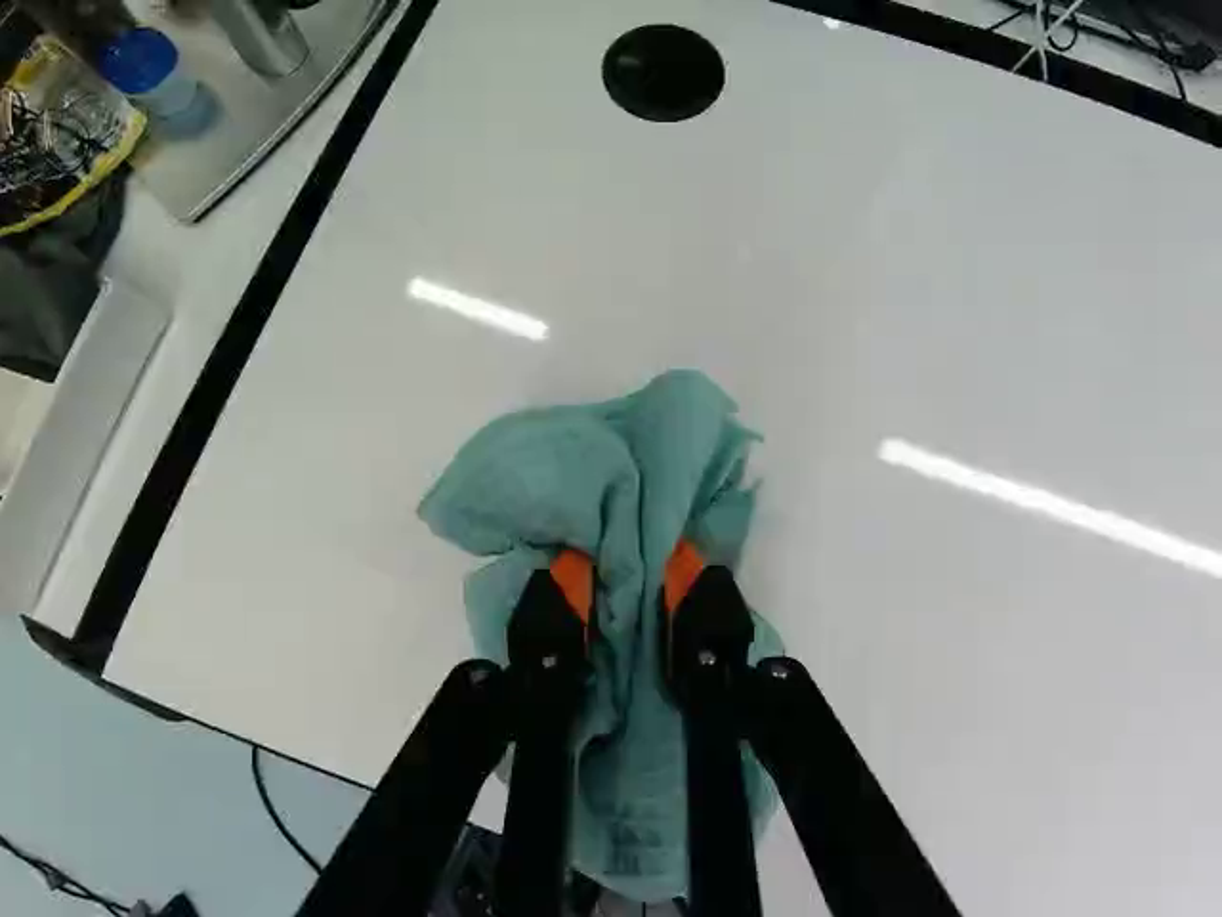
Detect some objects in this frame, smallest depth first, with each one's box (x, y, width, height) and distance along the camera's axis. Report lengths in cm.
blue-capped plastic bottle: [97, 27, 121, 112]; 32.4 cm
metal cylinder: [210, 0, 99, 78]; 33.0 cm
silver metal tray: [134, 0, 261, 222]; 34.8 cm

